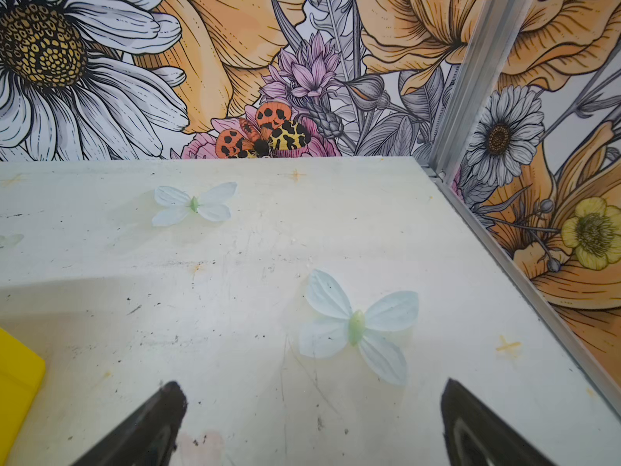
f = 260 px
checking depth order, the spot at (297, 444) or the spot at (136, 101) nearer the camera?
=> spot at (297, 444)
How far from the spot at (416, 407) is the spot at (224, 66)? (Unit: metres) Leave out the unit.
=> 0.412
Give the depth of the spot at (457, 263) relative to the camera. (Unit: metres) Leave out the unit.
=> 0.271
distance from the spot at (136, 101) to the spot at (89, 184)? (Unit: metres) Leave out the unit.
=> 0.124
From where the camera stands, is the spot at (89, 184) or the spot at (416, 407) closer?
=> spot at (416, 407)
